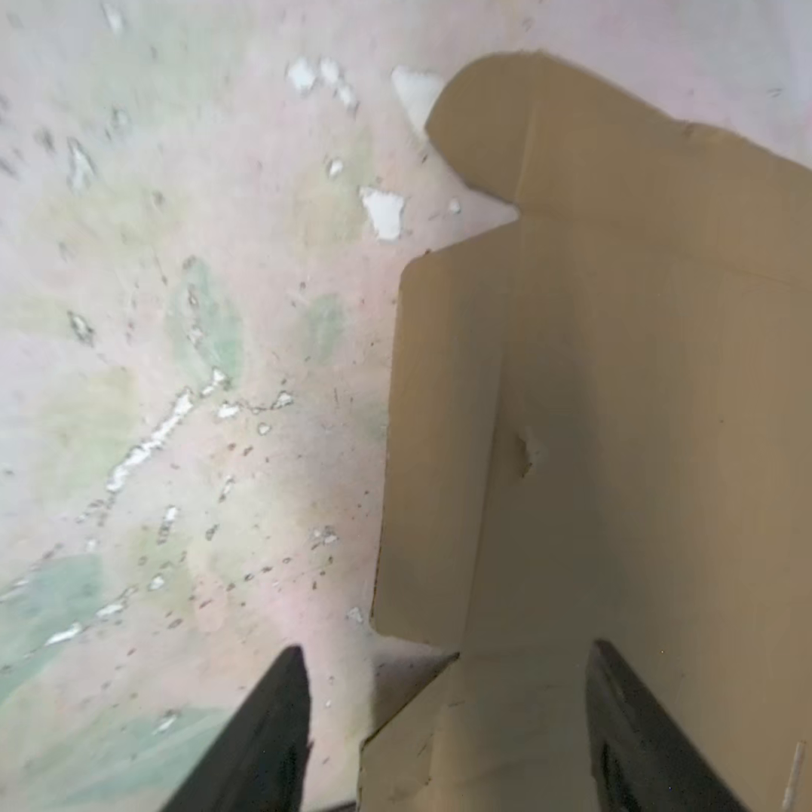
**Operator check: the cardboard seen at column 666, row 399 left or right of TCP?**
Right.

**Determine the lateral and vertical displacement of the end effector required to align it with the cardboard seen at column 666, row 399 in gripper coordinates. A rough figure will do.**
It's 104 millimeters right and 23 millimeters down in the gripper's frame.

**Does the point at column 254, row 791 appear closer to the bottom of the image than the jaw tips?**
Yes.

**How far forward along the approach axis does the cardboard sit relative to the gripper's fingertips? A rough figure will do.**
139 millimeters or so.

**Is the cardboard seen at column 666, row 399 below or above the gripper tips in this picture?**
The cardboard seen at column 666, row 399 appears above the gripper tips in the picture.

